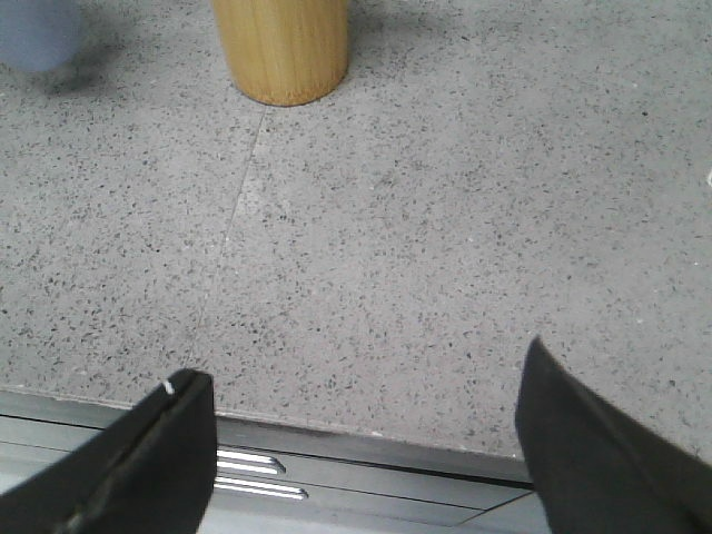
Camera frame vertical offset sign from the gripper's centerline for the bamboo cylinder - up
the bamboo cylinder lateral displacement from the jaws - left 4.3 centimetres
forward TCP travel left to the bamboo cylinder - 23.6 centimetres
